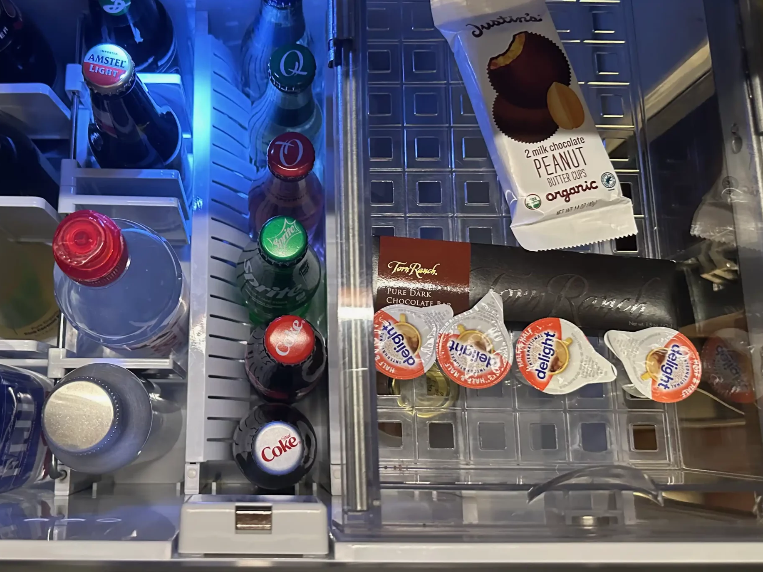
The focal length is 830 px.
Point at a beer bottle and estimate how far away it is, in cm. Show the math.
Pixel: (127, 117)
Endpoints: (90, 48), (184, 184)
Apparent size = √((184 - 90)² + (184 - 48)²) = 165 px
Actual size ≈ 9.7 cm
Depth = focal length · actual size / apparent size = 830 · 9.7 / 165 = 48.8 cm
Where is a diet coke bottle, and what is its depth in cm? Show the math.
Pixel: (274, 447)
Endpoints: (268, 405), (281, 491)
Apparent size = √((281 - 268)² + (491 - 405)²) = 87 px
Actual size ≈ 4.7 cm
Depth = focal length · actual size / apparent size = 830 · 4.7 / 87 = 44.8 cm
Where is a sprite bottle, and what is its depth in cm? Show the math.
Pixel: (278, 272)
Endpoints: (265, 324), (289, 217)
Apparent size = √((289 - 265)² + (324 - 217)²) = 110 px
Actual size ≈ 6.5 cm
Depth = focal length · actual size / apparent size = 830 · 6.5 / 110 = 49.0 cm
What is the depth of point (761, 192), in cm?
43.6
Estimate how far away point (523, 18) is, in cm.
51.1
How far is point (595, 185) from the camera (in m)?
0.491
